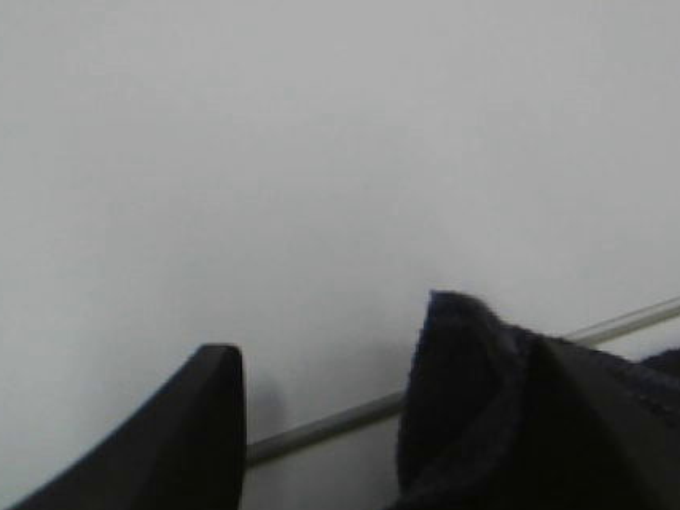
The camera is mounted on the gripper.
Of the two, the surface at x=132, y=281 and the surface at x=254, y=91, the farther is the surface at x=254, y=91.
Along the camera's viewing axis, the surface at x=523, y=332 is 0.158 m out.
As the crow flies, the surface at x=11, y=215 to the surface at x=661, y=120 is 0.160 m.
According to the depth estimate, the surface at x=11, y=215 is 0.185 m from the camera.
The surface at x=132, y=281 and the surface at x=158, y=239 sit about 0.012 m from each other.
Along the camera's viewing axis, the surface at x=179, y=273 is 0.174 m out.
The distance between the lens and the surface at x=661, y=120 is 0.197 m.
